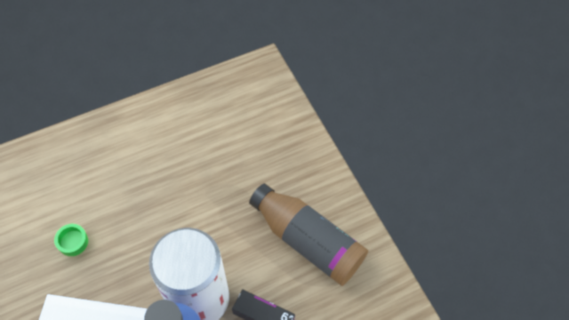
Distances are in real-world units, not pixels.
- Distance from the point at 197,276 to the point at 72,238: 9 inches
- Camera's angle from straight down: 29 deg
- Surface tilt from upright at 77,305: 90 deg
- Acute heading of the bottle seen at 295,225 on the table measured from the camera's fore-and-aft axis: 51 deg
